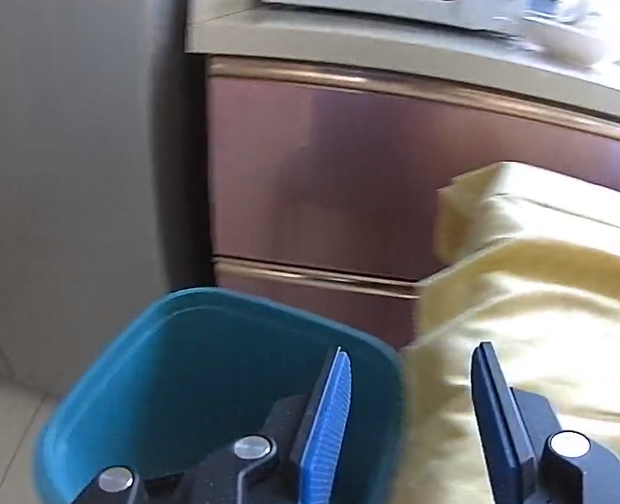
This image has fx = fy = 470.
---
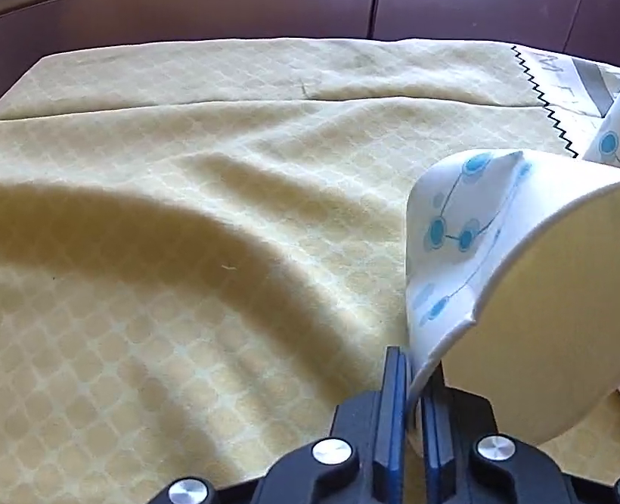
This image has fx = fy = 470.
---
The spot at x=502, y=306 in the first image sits 24 cm from the camera.
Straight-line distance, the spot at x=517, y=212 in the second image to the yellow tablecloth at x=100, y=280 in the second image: 15 cm.
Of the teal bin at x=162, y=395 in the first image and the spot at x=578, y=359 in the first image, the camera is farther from the teal bin at x=162, y=395 in the first image.
